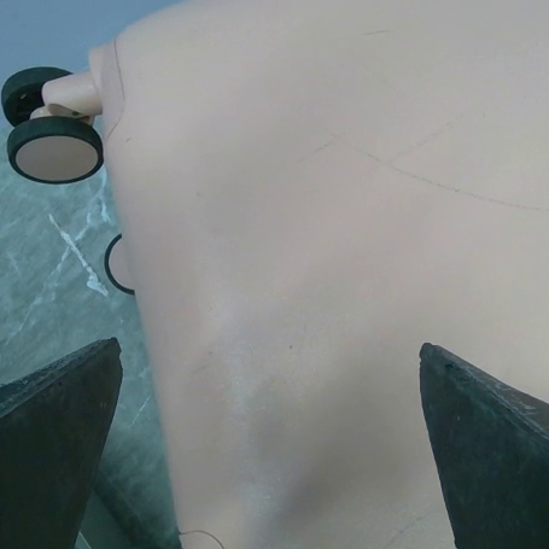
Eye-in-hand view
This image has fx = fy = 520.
How far is the black-rimmed caster wheel at pixel <114, 270> from where the fingertips are, in cm?
Answer: 30.6 cm
The small wheel at pixel <57, 151> right of the gripper?
Answer: nope
How far is it, along the gripper's heading, from the fingertips to the small wheel at pixel <57, 151>, in cm?
Answer: 17.7 cm
